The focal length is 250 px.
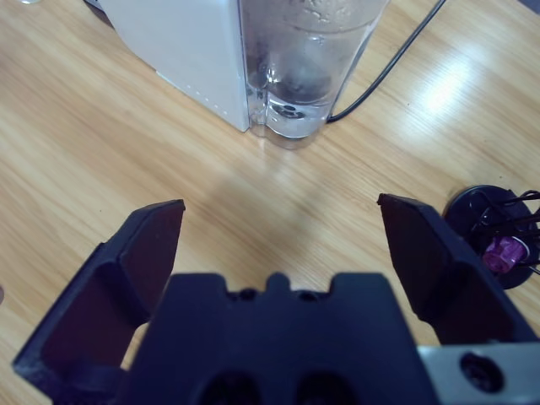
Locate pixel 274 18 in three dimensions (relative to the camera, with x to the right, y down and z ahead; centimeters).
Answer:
(-0.1, -10.5, 13.4)

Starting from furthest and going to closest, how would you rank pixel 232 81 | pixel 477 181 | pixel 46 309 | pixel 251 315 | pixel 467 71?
pixel 467 71
pixel 477 181
pixel 46 309
pixel 232 81
pixel 251 315

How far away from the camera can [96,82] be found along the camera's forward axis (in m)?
0.279

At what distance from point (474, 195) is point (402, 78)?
0.160 metres

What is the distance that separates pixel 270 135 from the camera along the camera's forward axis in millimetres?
262

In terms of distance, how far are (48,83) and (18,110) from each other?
0.144ft

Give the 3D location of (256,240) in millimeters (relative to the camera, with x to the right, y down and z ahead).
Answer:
(-20, 27, 254)

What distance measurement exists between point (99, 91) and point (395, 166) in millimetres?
340

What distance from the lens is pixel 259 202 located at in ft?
0.860

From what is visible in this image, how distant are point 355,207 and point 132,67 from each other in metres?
0.298

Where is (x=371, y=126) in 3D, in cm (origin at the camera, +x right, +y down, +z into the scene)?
(10.8, -10.0, 28.7)

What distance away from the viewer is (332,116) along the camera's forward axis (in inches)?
11.08

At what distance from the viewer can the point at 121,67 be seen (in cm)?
28.4

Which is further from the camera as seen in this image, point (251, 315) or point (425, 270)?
point (425, 270)

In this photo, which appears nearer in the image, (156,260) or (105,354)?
(105,354)

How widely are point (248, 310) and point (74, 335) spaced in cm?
4.5

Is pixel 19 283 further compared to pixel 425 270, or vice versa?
pixel 19 283

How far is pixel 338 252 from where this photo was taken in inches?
10.09

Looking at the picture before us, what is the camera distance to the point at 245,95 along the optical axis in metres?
0.218

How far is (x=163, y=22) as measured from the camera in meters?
0.190

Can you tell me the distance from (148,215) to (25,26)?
41.0cm

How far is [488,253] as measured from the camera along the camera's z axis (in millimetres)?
234

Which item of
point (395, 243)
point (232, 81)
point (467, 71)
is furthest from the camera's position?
point (467, 71)
